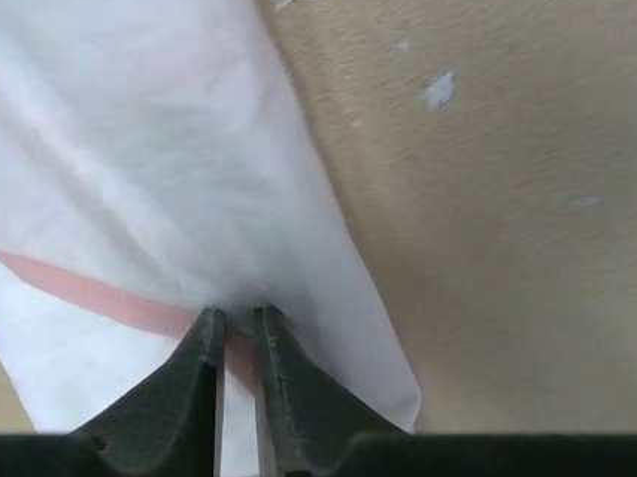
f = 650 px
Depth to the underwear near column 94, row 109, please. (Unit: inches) 4.9
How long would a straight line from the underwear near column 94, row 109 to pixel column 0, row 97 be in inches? 0.8
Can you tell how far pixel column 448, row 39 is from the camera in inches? 4.8
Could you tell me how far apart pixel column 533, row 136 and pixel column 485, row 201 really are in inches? 0.6
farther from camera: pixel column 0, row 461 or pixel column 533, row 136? pixel column 533, row 136
